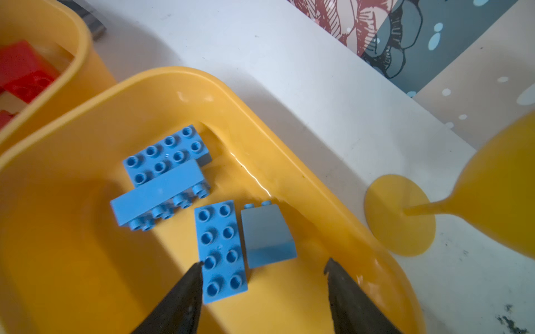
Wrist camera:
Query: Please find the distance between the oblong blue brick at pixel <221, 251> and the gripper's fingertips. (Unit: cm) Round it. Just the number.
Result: 6
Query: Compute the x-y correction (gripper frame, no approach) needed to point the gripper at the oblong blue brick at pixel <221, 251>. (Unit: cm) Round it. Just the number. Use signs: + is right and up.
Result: -3, -3
